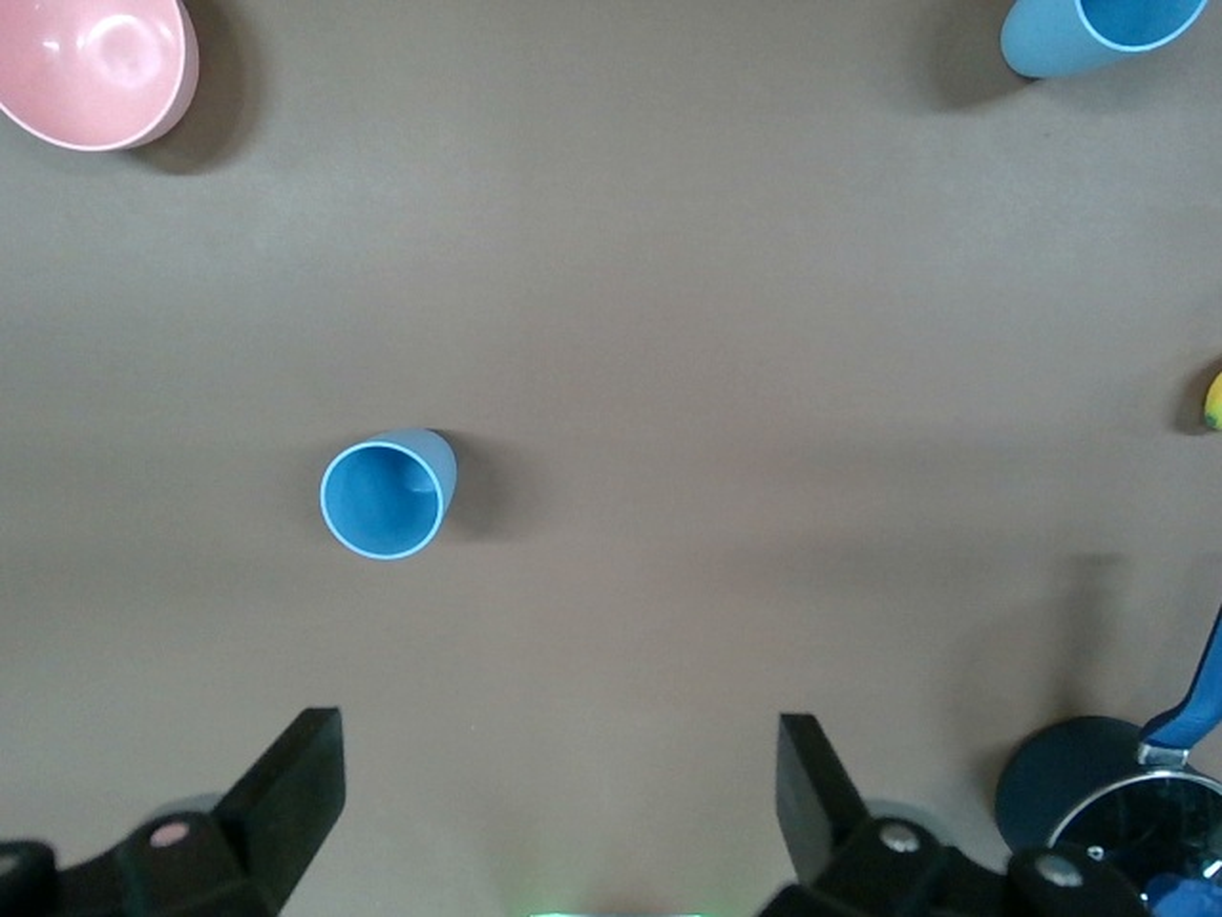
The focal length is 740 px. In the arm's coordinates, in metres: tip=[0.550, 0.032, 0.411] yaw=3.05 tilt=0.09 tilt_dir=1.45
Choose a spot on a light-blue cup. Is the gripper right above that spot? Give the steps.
Light-blue cup: at (388, 488)
Spot straight below the gripper: (597, 428)
Offset right in the picture ≈ -0.157 m
Offset up in the picture ≈ -0.041 m
Picture right, in the arm's axes = (cos(yaw), sin(yaw)) = (cos(3.05), sin(3.05)) = (-0.996, 0.091)
Picture up, in the arm's axes = (-sin(yaw), cos(yaw)) = (-0.091, -0.996)
Move = offset right × picture right + offset up × picture up = -0.157 × (-0.996, 0.091) + (-0.041) × (-0.091, -0.996) = (0.160, 0.027) m
New position = tip + move = (0.550, 0.032) + (0.160, 0.027) = (0.710, 0.059) m
Length of the move = √(0.160² + 0.027²) = 0.162 m
Lined up (within 0.02 m)? 0.162 ≥ 0.02, so no
